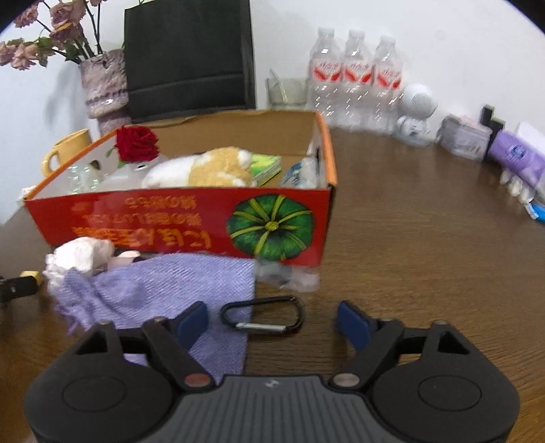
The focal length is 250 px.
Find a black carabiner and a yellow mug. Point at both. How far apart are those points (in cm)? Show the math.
Black carabiner: at (288, 299), depth ≈ 16.8 cm
Yellow mug: at (76, 142), depth ≈ 37.3 cm
Difference in the image plane ≈ 48.4 cm
Depth difference = 37.3 − 16.8 = 20.5 cm
Distance = √(difference in the image plane² + depth difference²) = √(48.4² + 20.5²) = 52.6 cm
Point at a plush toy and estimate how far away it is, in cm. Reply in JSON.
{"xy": [222, 166], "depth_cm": 20.8}
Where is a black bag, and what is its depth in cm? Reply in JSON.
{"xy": [188, 51], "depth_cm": 33.3}
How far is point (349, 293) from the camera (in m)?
0.173
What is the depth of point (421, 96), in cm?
37.4
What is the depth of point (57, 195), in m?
0.228
